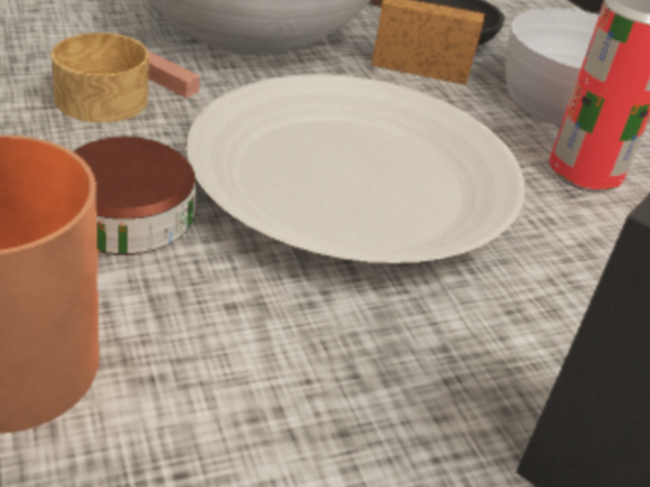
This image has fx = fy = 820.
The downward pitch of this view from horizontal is 38 deg.
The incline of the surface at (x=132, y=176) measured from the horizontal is 0 deg.
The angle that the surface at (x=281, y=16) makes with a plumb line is 20 deg.
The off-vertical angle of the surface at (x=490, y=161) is 57 deg.
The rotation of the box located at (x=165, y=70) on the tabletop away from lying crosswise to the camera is 36 deg.
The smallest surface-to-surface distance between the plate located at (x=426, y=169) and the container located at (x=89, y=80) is 5.9cm.
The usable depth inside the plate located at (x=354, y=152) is 2.0cm.
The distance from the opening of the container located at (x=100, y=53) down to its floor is 3.5cm.
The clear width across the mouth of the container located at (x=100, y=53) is 6.7cm.
